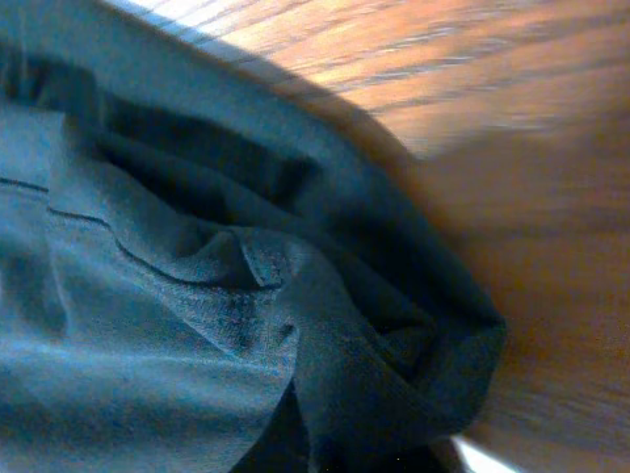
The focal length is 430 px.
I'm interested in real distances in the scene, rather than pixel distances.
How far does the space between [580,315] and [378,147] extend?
4.8 centimetres

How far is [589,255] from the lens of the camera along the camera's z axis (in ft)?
0.219

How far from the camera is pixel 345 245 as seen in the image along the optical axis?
92 millimetres

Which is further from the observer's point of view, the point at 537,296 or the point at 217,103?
the point at 217,103

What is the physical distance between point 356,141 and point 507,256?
0.038m

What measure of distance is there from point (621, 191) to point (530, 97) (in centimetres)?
2.1

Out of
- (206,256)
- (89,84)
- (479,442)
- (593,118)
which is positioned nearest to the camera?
(593,118)

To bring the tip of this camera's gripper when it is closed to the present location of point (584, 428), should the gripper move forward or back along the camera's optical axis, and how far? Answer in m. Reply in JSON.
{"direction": "back", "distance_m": 0.023}

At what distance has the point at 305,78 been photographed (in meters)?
0.096

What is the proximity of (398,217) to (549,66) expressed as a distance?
3.7 centimetres

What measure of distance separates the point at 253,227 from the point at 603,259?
0.234 ft

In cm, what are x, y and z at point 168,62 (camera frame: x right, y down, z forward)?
(-4.2, -5.0, 12.4)

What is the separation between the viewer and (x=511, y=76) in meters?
0.070

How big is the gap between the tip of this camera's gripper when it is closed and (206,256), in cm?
4.5

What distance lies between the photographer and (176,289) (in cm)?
11.3

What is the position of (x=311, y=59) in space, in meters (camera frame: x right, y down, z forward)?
(-0.001, -0.039, 0.094)

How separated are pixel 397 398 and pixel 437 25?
69 millimetres

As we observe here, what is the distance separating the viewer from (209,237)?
0.357ft

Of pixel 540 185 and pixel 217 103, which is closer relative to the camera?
pixel 540 185

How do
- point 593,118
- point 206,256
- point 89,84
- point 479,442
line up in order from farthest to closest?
point 89,84 > point 206,256 > point 479,442 > point 593,118

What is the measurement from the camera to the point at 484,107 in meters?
0.073

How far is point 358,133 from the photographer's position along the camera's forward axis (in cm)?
8.9

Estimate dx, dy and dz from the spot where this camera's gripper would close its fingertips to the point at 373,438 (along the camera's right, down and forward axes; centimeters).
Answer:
(0.3, -0.6, -3.5)

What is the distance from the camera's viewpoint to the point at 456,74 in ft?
0.247

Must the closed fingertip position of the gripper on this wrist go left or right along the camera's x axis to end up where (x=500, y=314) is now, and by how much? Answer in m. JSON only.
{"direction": "right", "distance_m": 0.029}

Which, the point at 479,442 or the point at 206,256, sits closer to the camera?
the point at 479,442

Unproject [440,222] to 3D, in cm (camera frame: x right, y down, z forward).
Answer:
(2.5, -0.3, 8.2)
